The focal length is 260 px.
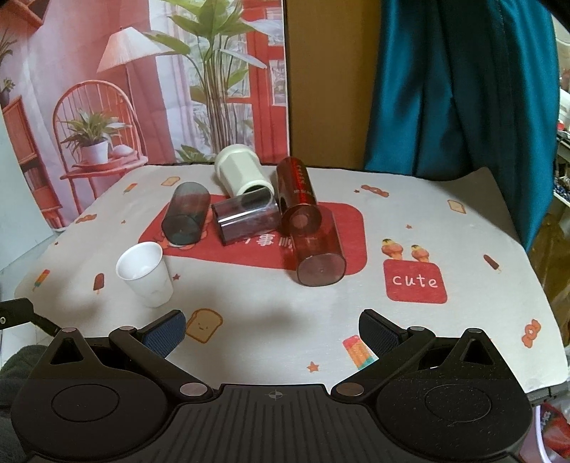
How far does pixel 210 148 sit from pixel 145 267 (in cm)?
58.5

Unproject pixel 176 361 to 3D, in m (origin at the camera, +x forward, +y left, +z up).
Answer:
(0.261, 0.105, -0.124)

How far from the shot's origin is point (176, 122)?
73.1 cm

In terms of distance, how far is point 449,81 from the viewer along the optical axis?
0.33 metres

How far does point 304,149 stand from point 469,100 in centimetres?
49.2

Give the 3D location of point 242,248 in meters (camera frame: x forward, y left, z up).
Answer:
(0.391, 0.044, 0.000)

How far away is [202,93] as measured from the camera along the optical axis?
66.9cm

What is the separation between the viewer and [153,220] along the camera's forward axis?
46.1cm

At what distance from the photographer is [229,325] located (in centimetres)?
29.5

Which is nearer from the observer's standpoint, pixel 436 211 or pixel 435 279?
pixel 435 279

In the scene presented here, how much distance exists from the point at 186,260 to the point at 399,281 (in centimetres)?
30.0

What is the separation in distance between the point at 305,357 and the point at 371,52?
0.57 metres

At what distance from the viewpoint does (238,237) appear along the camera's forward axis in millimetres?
382

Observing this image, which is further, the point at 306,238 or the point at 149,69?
the point at 149,69

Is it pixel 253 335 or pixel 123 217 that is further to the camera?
pixel 123 217

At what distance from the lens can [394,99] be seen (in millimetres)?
427

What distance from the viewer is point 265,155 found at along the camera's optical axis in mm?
802
